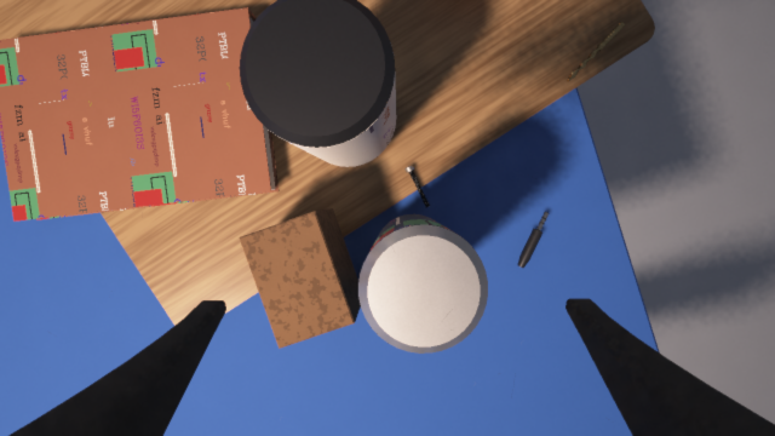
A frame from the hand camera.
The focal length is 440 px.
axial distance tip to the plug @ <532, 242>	17.3 cm
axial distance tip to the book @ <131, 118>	18.9 cm
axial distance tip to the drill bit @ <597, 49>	21.6 cm
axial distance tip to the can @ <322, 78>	8.9 cm
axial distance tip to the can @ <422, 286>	5.2 cm
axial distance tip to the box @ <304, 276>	11.0 cm
